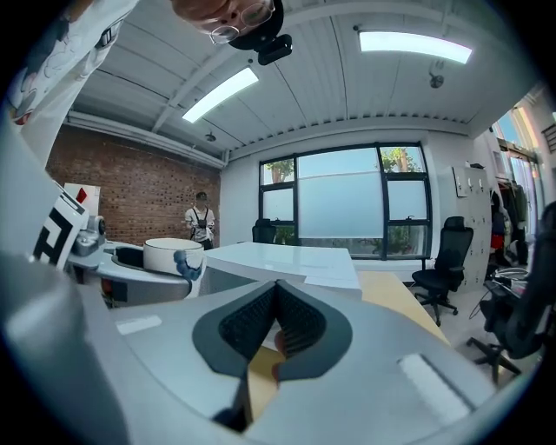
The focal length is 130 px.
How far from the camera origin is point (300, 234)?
2523 mm

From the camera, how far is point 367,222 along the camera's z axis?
206.2 centimetres

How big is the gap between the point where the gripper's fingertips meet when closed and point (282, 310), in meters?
0.027

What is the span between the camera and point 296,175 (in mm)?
2542

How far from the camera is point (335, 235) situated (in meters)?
2.270

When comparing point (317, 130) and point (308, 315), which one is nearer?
point (308, 315)

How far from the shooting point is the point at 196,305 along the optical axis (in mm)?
61

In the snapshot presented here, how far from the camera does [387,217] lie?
75.08 inches

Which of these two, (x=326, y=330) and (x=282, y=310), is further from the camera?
(x=282, y=310)

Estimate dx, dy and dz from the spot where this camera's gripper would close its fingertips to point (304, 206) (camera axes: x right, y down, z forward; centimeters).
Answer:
(53.0, -31.8, 238.6)

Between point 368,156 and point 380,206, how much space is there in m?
0.962

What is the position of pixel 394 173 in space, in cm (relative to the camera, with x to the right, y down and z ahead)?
(209.9, -83.6, 180.7)

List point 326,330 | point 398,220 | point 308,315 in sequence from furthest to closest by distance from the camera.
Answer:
1. point 398,220
2. point 308,315
3. point 326,330

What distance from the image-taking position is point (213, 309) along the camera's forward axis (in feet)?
0.199

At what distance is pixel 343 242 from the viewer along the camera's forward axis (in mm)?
2216

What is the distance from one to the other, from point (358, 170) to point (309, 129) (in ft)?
3.966

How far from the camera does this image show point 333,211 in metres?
2.292

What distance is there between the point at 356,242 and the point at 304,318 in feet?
8.251

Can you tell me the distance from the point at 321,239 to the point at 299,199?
0.874 m

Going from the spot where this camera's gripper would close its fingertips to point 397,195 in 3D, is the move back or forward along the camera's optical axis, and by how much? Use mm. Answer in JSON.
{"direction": "forward", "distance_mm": 1725}

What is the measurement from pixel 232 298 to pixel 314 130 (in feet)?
9.310

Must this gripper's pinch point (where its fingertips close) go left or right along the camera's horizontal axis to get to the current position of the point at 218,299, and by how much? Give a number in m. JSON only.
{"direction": "left", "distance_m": 0.030}

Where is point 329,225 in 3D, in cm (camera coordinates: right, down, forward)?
(96.2, 10.0, 231.5)

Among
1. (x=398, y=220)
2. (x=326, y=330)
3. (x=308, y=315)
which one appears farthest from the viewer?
(x=398, y=220)

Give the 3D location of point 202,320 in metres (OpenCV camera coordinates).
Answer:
(-0.037, 0.050, 0.051)

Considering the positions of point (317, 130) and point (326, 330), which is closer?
point (326, 330)

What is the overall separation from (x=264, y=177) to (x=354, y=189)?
73.59 inches
